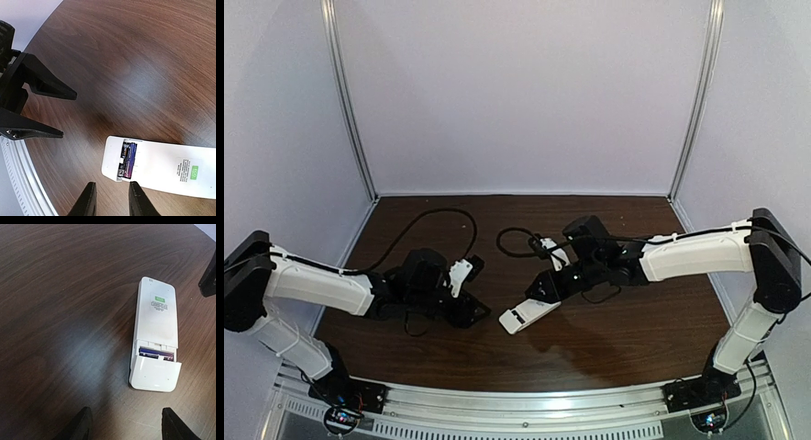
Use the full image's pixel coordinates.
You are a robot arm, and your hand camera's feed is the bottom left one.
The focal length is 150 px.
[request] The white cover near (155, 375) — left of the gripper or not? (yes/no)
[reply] No.
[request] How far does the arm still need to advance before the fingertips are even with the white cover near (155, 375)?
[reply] ~6.1 centimeters.
